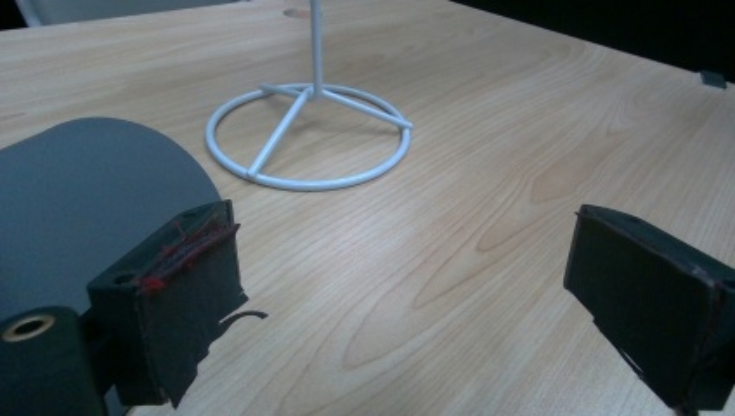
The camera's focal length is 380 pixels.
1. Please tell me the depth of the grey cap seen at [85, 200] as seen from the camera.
15 centimeters
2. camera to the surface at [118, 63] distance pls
33 centimeters
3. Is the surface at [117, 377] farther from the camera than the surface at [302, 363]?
no
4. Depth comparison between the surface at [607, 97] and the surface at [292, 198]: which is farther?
the surface at [607, 97]
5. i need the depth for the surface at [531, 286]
17 centimeters
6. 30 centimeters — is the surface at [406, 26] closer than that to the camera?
no
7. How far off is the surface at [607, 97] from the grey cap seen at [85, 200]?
40 centimeters
